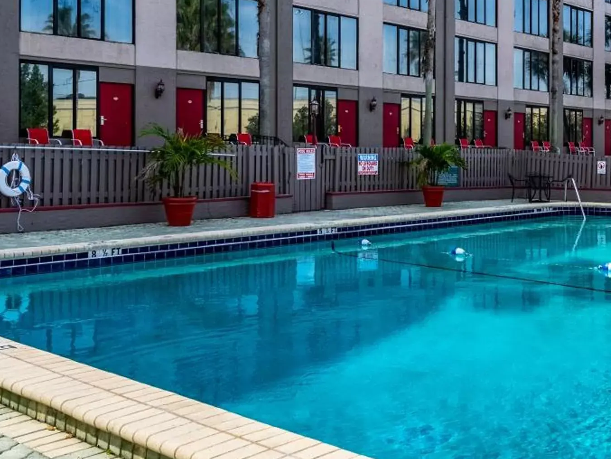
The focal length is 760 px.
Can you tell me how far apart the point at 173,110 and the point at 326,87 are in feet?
18.6

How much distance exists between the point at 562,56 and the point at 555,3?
202cm

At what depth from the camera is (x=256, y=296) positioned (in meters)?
9.72

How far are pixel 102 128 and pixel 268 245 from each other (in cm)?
811

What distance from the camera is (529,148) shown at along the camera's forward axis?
103 feet

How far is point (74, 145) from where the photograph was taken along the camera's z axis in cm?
1765

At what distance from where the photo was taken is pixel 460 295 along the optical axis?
31.0ft

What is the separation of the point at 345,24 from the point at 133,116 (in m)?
8.24

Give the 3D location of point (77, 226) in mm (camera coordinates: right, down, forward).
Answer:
(-4070, -113, 14673)

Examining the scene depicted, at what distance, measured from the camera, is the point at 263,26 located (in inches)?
761

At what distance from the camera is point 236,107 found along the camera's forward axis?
73.2ft

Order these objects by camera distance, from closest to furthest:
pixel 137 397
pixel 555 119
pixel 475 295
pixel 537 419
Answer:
pixel 137 397, pixel 537 419, pixel 475 295, pixel 555 119

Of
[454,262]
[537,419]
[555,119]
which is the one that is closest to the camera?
[537,419]

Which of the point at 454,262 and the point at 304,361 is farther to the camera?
the point at 454,262

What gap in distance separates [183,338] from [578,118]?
30535mm

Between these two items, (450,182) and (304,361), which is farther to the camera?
(450,182)

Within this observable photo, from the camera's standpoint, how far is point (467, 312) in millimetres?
8504

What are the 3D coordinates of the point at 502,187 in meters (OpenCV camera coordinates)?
(6.00, -1.26, 22.69)

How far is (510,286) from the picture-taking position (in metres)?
9.87

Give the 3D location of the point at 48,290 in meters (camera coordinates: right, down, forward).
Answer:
(-3.11, 0.71, 10.11)

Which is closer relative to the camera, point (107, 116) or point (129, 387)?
point (129, 387)

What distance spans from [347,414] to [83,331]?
140 inches

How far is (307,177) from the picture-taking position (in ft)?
59.0
